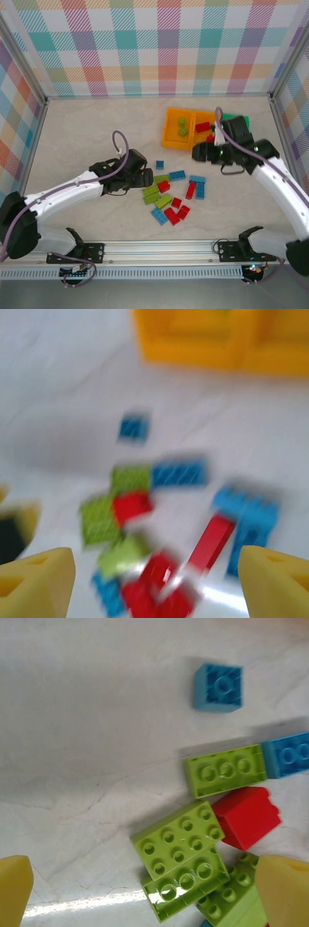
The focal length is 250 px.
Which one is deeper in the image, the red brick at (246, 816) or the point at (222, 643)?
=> point at (222, 643)
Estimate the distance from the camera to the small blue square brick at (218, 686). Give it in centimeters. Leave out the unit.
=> 19.7
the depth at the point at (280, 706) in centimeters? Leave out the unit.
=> 23.3
